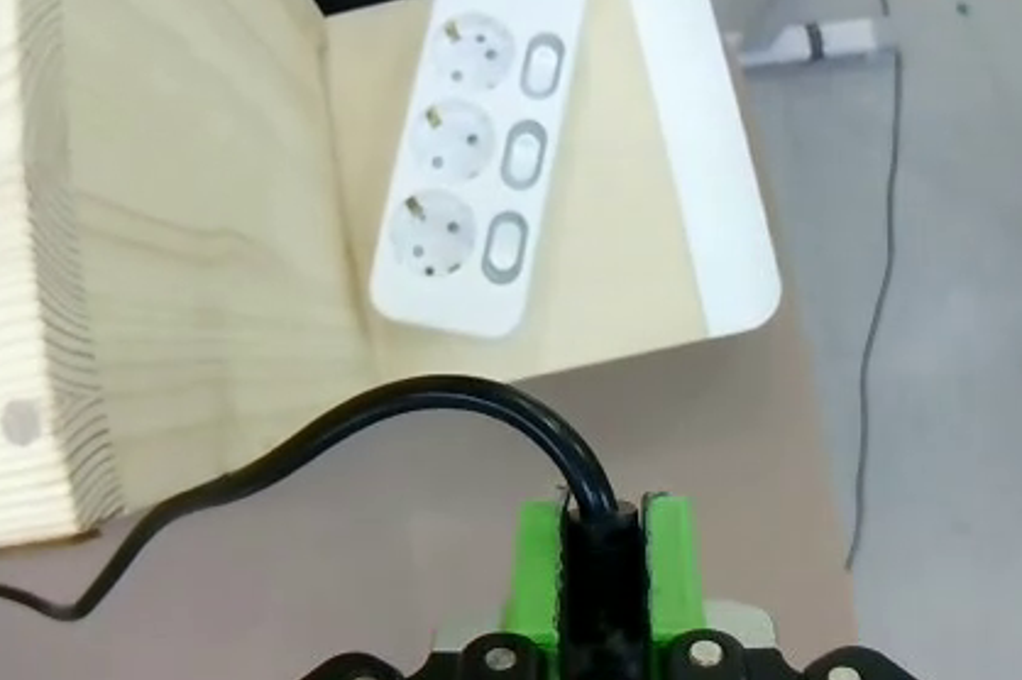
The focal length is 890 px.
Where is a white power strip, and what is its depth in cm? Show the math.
Position in the image: (499, 52)
Endpoints: (407, 124), (555, 156)
Apparent size = √((555 − 407)² + (156 − 124)²) = 151 px
True size ≈ 7.0 cm
Depth = focal length × true size / apparent size = 890 × 7.0 / 151 = 41.3 cm
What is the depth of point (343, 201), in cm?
42.3
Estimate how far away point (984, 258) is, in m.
1.418
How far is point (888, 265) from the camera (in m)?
1.412
